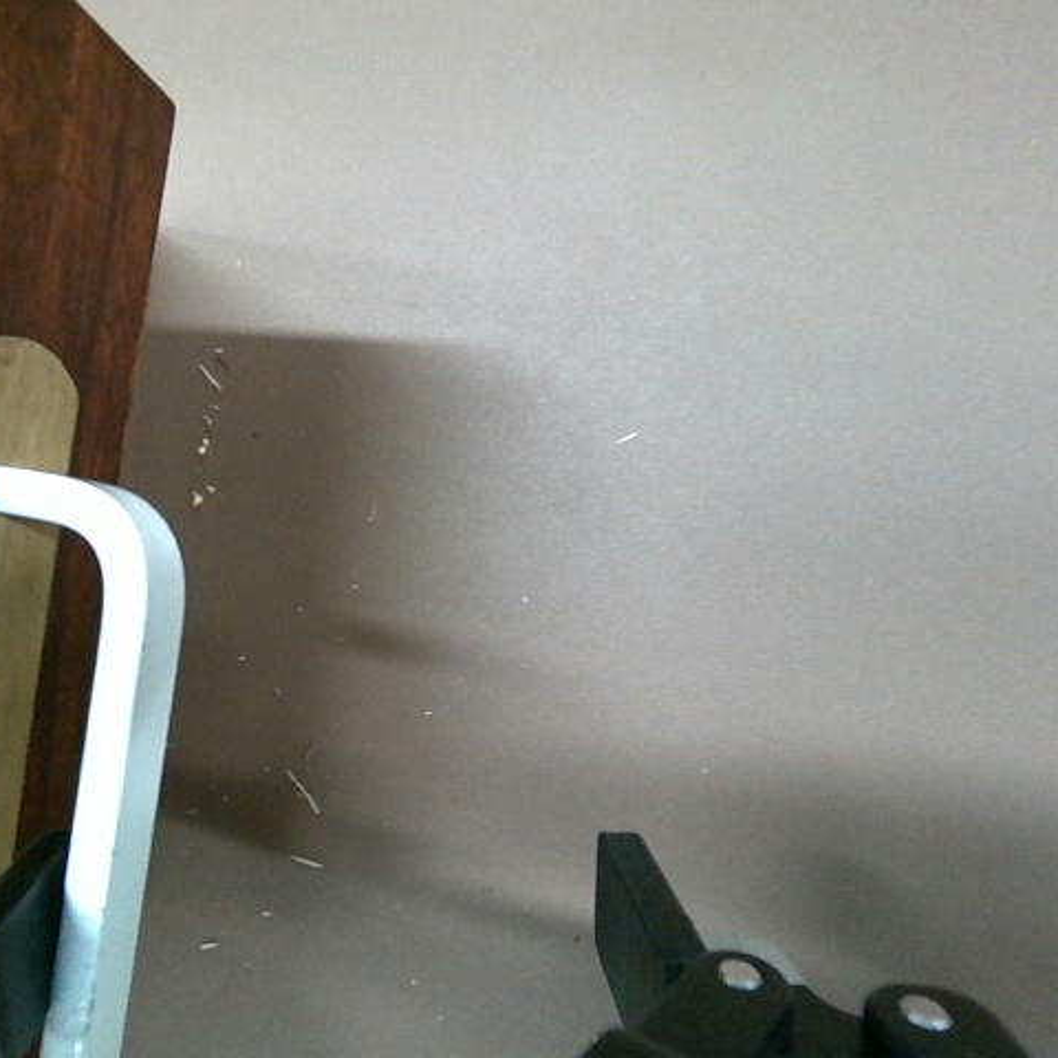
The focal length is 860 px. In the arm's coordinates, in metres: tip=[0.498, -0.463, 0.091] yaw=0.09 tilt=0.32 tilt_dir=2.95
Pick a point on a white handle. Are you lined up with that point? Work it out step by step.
White handle: at (120, 728)
Where the gripper would land: (472, 740)
Error right in the image ≈ -0.020 m
Error up in the image ≈ 0.034 m
Image right, in the arm's axes = (cos(yaw), sin(yaw)) = (cos(0.09), sin(0.09)) = (0.996, 0.090)
Image up, in the arm's axes = (-sin(yaw), cos(yaw)) = (-0.090, 0.996)
Move = error right × image right + error up × image up = -0.020 × (0.996, 0.090) + 0.034 × (-0.090, 0.996) = (-0.023, 0.032) m
Target = tip + move = (0.498, -0.463) + (-0.023, 0.032) = (0.475, -0.431) m
Distance to move = √((-0.023)² + 0.032²) = 0.039 m
Lined up (within 0.02 m)? 0.039 ≥ 0.02, so no
